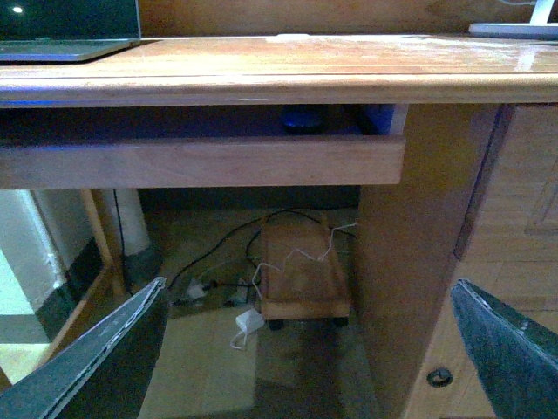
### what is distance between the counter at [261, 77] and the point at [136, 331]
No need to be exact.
Approx. 29 cm

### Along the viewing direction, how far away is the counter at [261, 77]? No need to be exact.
Approx. 32 cm

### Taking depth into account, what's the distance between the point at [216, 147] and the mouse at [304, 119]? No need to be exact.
Approx. 10 cm

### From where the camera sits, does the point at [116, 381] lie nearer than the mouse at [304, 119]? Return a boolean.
True

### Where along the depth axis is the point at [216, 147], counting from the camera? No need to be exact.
Approx. 35 cm

